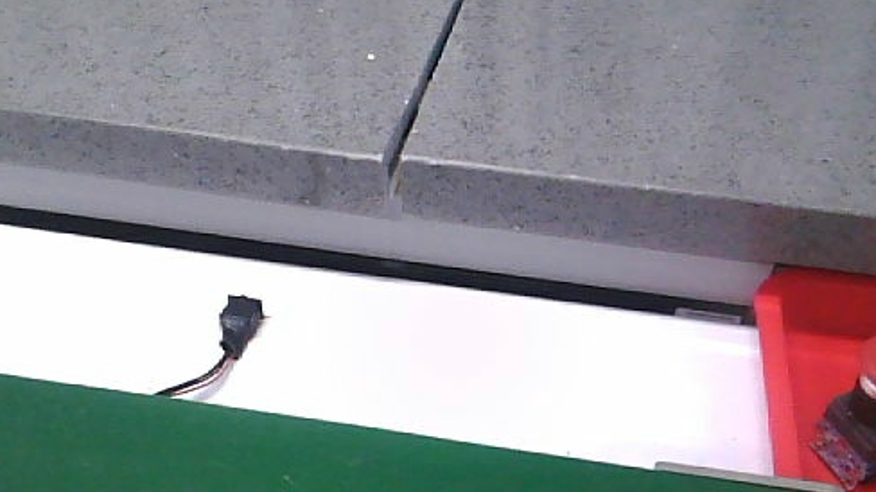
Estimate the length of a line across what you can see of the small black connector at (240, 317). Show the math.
Actual size ≈ 3.4 cm
Opposite edges: (225, 349), (250, 299)
Size in pixels = √((250 - 225)² + (349 - 299)²) = 56 px
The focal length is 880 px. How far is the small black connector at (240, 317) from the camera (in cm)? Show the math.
Depth = focal length × actual size / size in pixels = 880 × 3.4 / 56 = 53.4 cm
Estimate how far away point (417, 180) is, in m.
0.491
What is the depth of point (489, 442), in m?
0.467
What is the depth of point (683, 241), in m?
0.486
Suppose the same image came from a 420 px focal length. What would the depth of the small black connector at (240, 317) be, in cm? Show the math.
Depth = focal length × actual size / size in pixels = 420 × 3.4 / 56 = 25.5 cm
